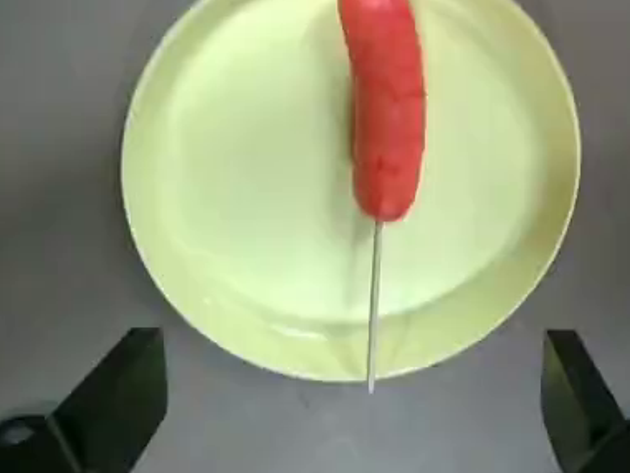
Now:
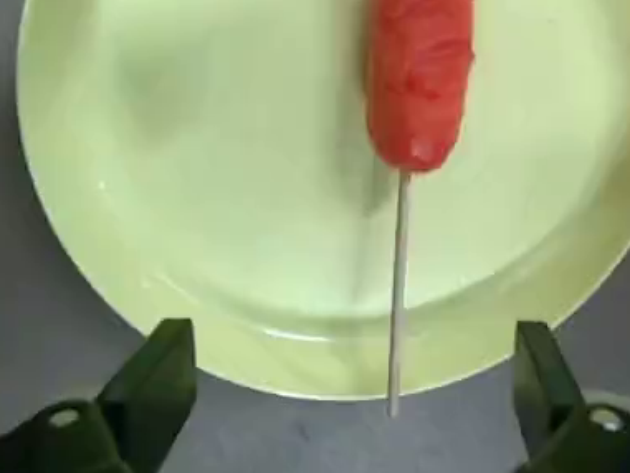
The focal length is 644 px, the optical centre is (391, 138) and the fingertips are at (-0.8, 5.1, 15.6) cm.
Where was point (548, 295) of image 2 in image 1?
[488, 305]
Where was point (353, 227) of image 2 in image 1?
[343, 256]
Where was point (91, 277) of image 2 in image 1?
[165, 289]
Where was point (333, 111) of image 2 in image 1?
[328, 177]
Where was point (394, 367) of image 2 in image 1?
[371, 359]
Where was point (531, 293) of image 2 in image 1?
[476, 304]
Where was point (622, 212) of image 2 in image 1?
[540, 247]
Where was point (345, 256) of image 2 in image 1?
[338, 277]
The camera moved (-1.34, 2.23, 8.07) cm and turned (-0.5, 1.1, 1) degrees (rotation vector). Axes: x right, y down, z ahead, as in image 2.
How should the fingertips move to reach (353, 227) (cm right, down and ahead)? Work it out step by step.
In image 1: (343, 256)
Lens distortion: small, but the parallax is too slight for a reliable depth
Estimated depth ≈ 20.2 cm
Right of the camera = (x - centre x) × depth / focal length = (353 - 391) × 20.2 / 644 = -1.2 cm
Down from the camera = (y - centre y) × depth / focal length = (227 - 138) × 20.2 / 644 = 2.8 cm
From the fingertips = (right, down, depth) - fingertips = (-1.2, 2.8, 20.2) - (-0.8, 5.1, 15.6) = (-0.4, -2.3, 4.6) cm
Would closing now pinch that exact spot? no
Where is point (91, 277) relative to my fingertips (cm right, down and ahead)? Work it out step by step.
In image 1: (165, 289)
Lens distortion: small
Without the rotation = (165, 289) rotated by (0.5, -1.1, -1) degrees = (154, 288)
Parallax in x = 154 - 91 = 63 px
Pixels from centre = 154 - 391 = -237 px
Depth = (focal length × move right - pixels from centre × move ahead) / parallax = (644 × (-1.34) - (-237) × 8.07) / 63 = (-862.96 - (-1912.59)) / 63 = 1049.63 / 63 = 16.7 cm
Right of the camera = (x - centre x) × depth / focal length = (91 - 391) × 16.7 / 644 = -7.8 cm
Down from the camera = (y - centre y) × depth / focal length = (277 - 138) × 16.7 / 644 = 3.6 cm
From the fingertips = (right, down, depth) - fingertips = (-7.8, 3.6, 16.7) - (-0.8, 5.1, 15.6) = (-7.0, -1.5, 1.1) cm
Would closing now pinch that exact spot? no
